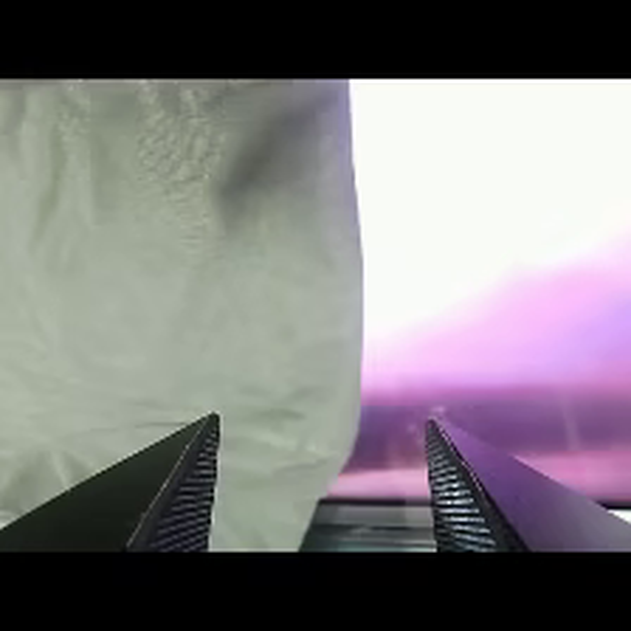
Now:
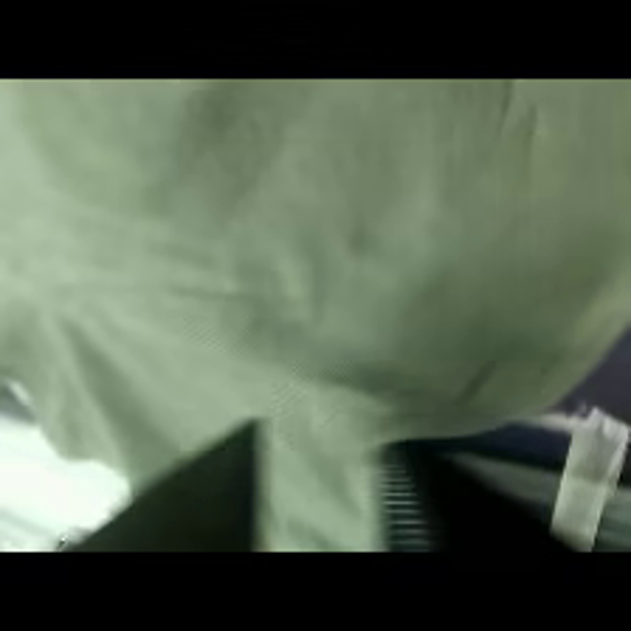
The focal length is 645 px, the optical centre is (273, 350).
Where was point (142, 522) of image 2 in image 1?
on the gripper
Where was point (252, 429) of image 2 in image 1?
on the gripper
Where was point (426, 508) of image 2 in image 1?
on the gripper
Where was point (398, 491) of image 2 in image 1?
on the gripper
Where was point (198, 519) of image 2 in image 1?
on the gripper
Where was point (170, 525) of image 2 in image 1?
on the gripper
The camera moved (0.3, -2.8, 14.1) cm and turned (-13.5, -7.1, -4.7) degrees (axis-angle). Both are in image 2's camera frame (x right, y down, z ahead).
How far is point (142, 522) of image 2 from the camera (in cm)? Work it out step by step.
In image 1: it moves with the camera, so can't triangulate
Depth ≈ 11.0 cm
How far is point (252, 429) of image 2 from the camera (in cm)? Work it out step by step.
In image 1: it moves with the camera, so can't triangulate
Depth ≈ 16.1 cm
